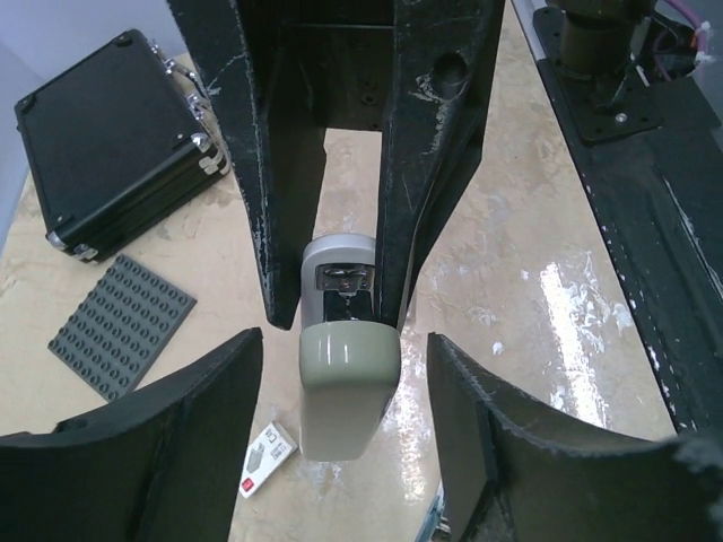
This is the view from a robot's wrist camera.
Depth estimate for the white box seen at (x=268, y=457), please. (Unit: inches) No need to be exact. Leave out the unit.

14

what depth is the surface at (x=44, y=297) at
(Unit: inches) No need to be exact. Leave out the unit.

20

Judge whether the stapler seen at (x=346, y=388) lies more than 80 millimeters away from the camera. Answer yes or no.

yes

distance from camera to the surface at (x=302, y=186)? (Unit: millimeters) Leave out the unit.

142

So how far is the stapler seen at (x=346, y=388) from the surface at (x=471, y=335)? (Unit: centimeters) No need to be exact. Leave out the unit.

27

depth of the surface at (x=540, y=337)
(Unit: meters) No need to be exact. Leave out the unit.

0.36

